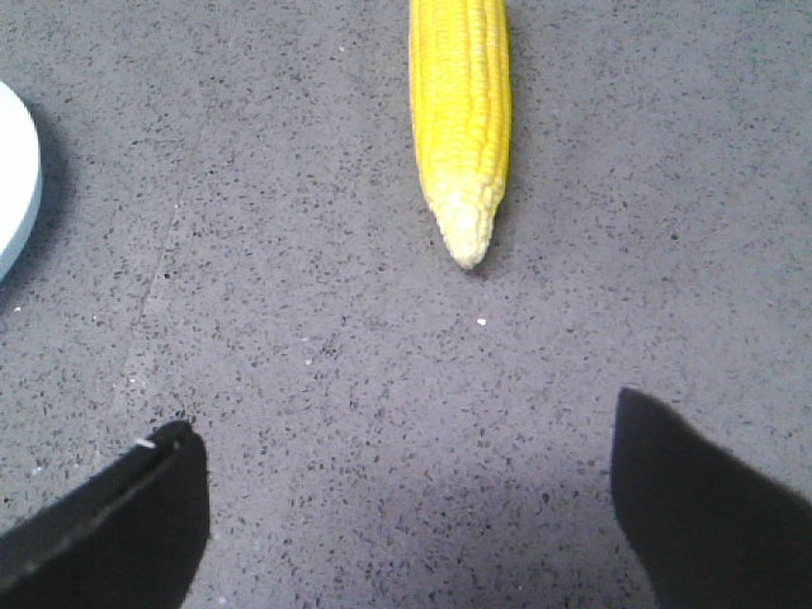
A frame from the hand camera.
Operator: What's the left-right separation from the fingertips to the corn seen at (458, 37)? Tell me briefly.
Robot: 0.022 m right, roughly.
Operator: What distance along the pointing axis separates the jaws from the corn? Tell me briefly.
Robot: Something like 0.219 m.
